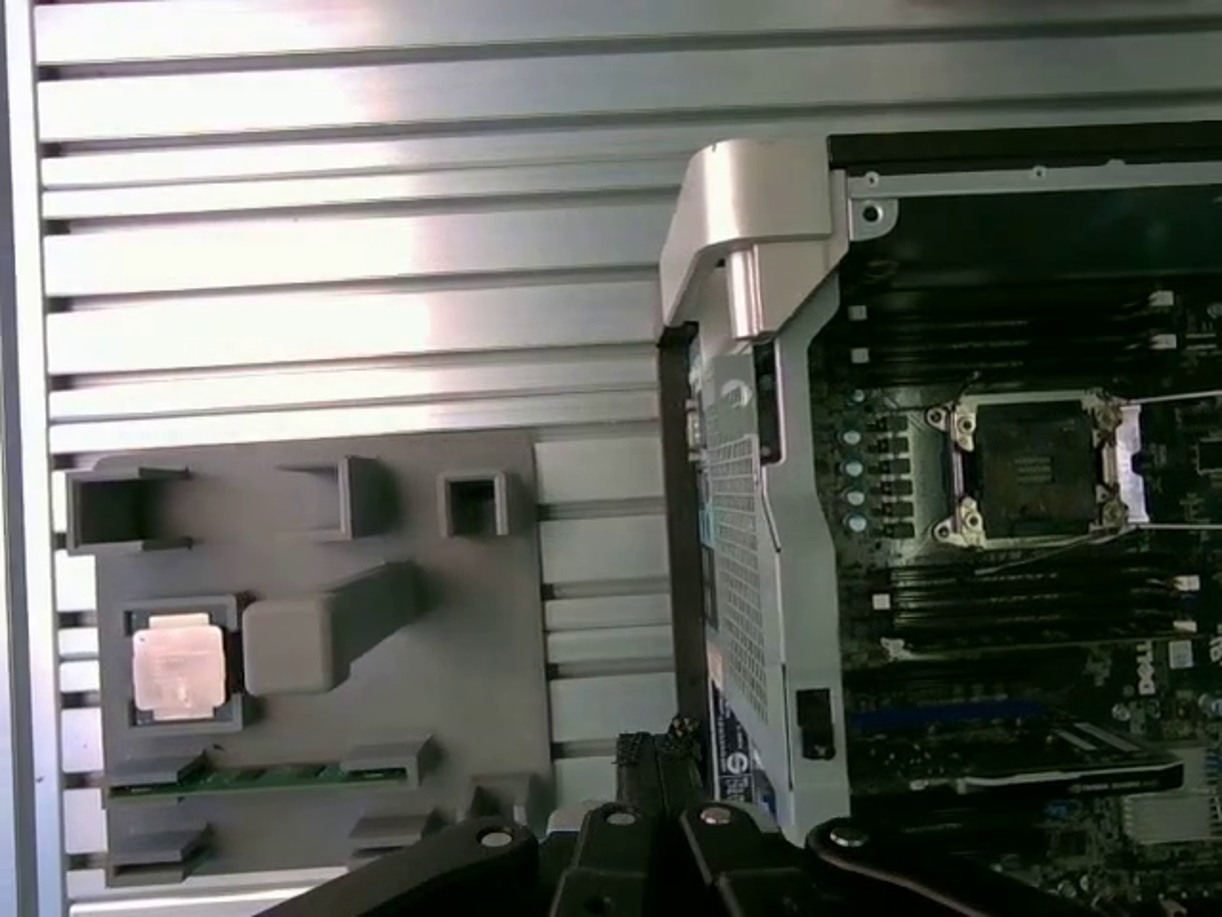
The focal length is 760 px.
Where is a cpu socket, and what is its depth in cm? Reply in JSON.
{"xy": [1041, 472], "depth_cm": 36.5}
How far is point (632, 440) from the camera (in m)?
0.38
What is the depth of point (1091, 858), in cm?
36.4
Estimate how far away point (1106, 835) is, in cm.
36.4
